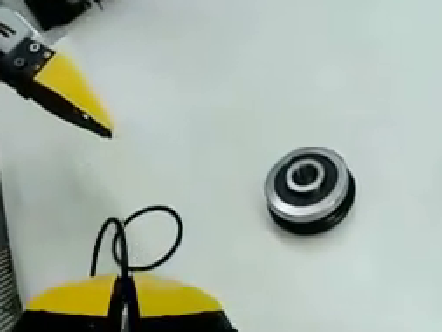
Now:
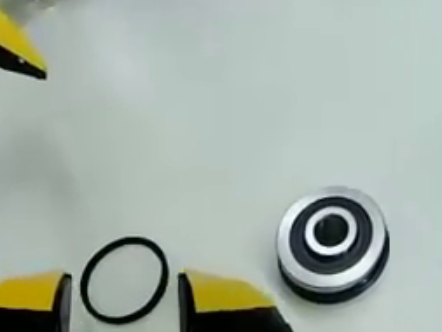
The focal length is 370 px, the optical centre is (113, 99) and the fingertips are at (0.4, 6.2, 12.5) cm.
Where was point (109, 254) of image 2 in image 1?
[134, 222]
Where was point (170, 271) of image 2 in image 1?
[184, 227]
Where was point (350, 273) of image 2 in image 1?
[321, 204]
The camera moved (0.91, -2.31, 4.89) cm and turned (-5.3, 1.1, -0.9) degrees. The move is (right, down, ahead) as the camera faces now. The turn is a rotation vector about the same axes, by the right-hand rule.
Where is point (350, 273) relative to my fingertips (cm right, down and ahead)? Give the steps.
Same point in image 1: (321, 204)
Lens distortion: too large to triangulate
Depth ≈ 9.3 cm
Right of the camera ≈ 7.8 cm
Down from the camera ≈ 5.7 cm
From the fingertips = (right, down, depth) - fingertips = (7.8, 5.7, 9.3) - (0.4, 6.2, 12.5) = (7.4, -0.5, -3.2) cm
Between the fingers? no
